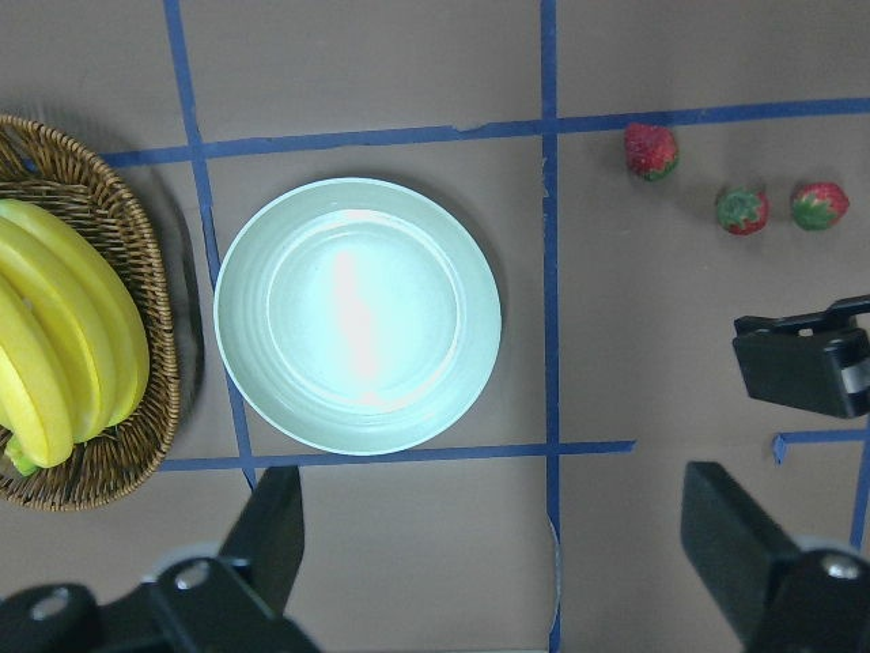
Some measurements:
Q: 20 centimetres forward along the gripper axis — would that still leave it short of the strawberry located at (650,146)?
A: yep
Q: What vertical offset, in the gripper frame, lies between the strawberry located at (650,146) and the gripper's approach axis (centimeters)?
A: up: 10 centimetres
